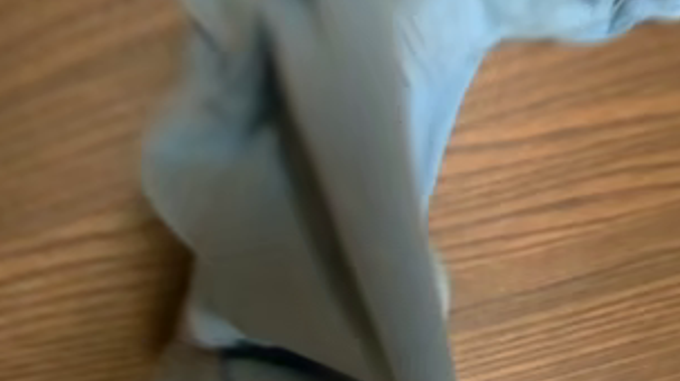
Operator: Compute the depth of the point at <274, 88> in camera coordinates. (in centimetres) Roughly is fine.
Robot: 29 cm.
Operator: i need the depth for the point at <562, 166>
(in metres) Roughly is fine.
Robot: 0.31 m.
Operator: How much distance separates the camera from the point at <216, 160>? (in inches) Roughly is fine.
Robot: 12 in.
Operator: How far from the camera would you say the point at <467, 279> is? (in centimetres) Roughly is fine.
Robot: 31 cm.
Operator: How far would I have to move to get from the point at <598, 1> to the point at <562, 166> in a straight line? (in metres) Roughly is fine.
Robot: 0.07 m.
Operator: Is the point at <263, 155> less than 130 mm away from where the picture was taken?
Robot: Nope.
